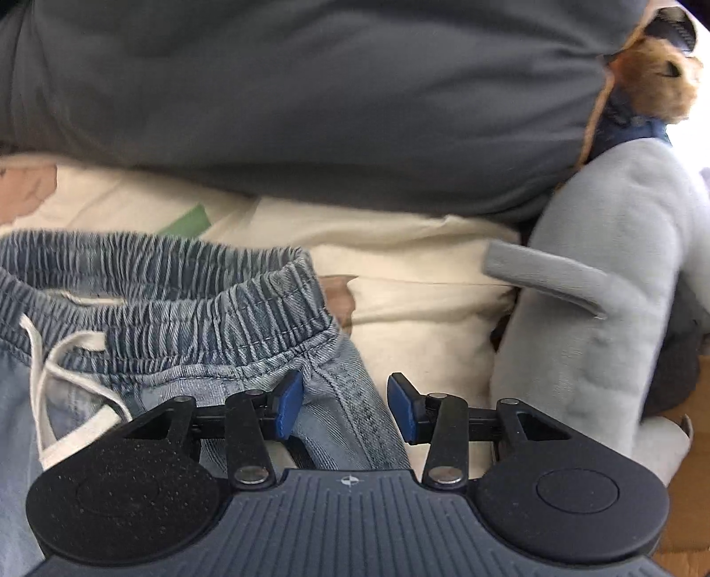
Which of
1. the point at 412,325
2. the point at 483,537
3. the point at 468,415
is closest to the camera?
the point at 483,537

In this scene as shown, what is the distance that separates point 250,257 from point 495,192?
136 millimetres

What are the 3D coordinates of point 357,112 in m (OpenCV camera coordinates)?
(0.004, -0.095, 0.149)

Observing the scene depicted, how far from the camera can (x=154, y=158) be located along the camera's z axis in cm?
19.0

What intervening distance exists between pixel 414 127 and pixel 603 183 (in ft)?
0.34

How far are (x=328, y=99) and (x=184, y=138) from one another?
0.10 metres

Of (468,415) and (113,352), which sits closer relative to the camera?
(468,415)

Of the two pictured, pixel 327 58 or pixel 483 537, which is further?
pixel 327 58

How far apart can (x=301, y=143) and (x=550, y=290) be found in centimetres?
14.7

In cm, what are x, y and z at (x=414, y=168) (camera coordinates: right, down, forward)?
(3.4, -7.1, 16.6)

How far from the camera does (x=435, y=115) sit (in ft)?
0.46

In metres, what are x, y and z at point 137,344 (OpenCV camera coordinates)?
(-0.103, 0.021, 0.134)

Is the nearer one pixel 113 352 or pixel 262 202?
pixel 113 352

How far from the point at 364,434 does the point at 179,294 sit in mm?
112

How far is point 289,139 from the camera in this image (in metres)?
0.17

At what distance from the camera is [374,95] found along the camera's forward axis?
0.459 feet

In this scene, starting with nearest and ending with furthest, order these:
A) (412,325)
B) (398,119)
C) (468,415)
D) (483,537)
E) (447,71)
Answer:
(483,537), (468,415), (447,71), (398,119), (412,325)

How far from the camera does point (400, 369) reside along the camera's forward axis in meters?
0.18

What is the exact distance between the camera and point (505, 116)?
0.441ft

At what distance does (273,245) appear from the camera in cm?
20.6

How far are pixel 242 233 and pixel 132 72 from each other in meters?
0.14

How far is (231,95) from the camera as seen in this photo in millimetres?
152

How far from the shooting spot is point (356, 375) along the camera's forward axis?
0.420 feet
